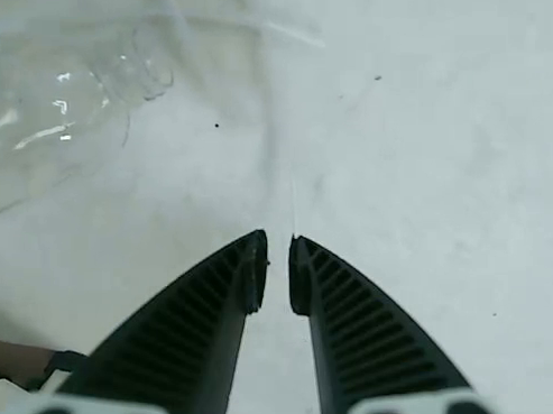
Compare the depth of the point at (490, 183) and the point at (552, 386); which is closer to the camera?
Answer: the point at (490, 183)
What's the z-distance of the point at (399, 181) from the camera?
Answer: 17.5 cm, roughly.
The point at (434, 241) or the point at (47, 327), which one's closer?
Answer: I'd say the point at (434, 241).
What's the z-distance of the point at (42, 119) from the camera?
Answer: About 17.9 cm from the camera.
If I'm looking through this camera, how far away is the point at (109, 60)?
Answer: That's 16.6 cm.
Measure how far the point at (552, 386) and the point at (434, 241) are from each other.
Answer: It's about 9.4 cm.
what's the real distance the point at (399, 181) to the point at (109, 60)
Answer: Approximately 10.5 cm.
